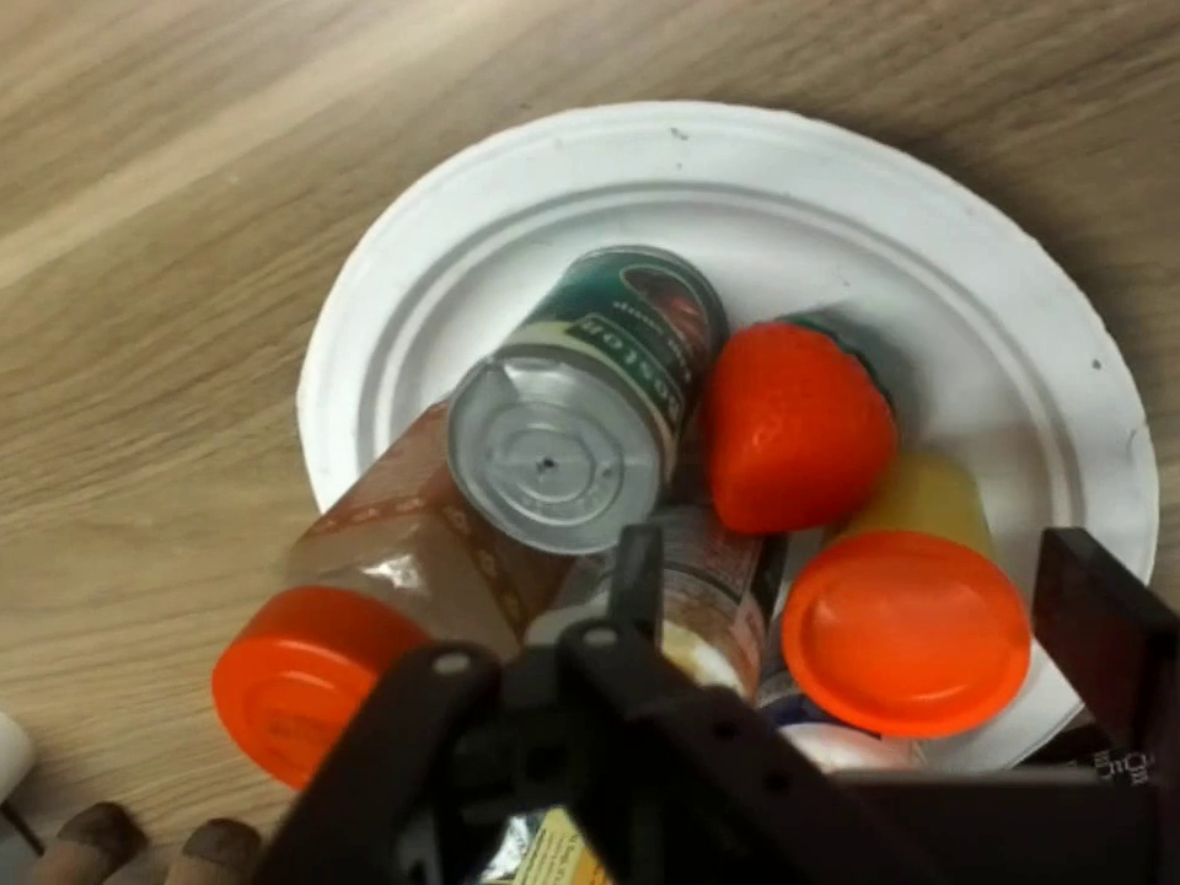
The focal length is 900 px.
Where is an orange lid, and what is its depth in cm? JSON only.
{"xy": [912, 633], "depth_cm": 18.5}
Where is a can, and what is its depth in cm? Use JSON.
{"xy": [556, 456], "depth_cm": 16.8}
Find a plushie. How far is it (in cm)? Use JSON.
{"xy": [800, 430], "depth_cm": 17.9}
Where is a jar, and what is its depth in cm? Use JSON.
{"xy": [419, 589], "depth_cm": 16.3}
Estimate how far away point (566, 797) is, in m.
0.12
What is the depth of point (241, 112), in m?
0.23
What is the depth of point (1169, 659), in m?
0.12
